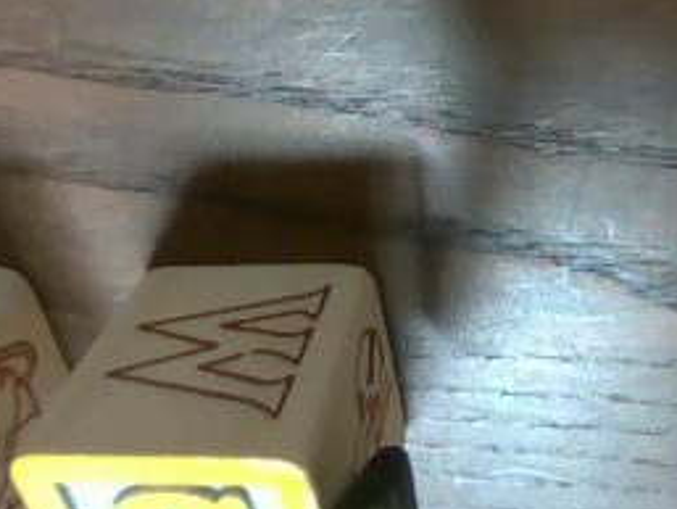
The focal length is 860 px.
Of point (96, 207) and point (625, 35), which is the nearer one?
point (625, 35)

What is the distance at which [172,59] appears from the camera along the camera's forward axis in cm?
9.5

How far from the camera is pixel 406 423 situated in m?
0.119

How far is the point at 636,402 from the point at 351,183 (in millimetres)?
47

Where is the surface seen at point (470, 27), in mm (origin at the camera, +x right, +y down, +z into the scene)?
(13, -23, 84)

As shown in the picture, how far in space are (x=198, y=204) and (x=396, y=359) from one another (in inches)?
1.24

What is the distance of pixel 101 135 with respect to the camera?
0.104 meters

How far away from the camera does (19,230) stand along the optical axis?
0.115 m

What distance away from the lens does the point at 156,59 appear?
0.315 feet

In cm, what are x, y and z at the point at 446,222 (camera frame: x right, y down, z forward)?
(1.3, -0.4, 9.9)

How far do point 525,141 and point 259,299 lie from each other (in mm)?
36

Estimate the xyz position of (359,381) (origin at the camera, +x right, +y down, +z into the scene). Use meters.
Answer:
(0.003, 0.014, 0.100)

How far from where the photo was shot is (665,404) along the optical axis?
4.20 inches

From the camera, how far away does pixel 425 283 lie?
10.5 centimetres

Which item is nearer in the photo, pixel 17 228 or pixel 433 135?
pixel 433 135

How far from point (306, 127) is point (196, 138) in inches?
0.51

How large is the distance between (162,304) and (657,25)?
64 millimetres

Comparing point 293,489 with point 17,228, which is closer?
point 293,489

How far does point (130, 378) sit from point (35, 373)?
0.028 metres

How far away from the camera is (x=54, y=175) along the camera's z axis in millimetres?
109

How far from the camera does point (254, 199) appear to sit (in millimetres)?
103
